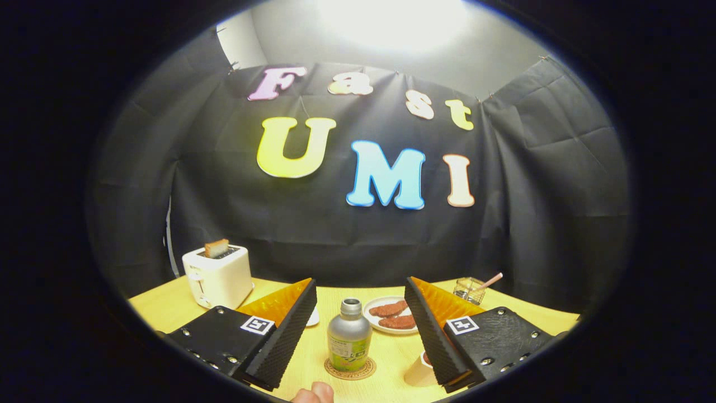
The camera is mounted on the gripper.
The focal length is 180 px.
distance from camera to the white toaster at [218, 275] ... 0.264 m.
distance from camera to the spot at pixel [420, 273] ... 0.690 m.
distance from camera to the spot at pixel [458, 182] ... 0.783 m.
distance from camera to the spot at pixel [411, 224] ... 0.701 m.
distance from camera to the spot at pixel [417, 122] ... 0.767 m.
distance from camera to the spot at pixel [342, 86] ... 0.713 m.
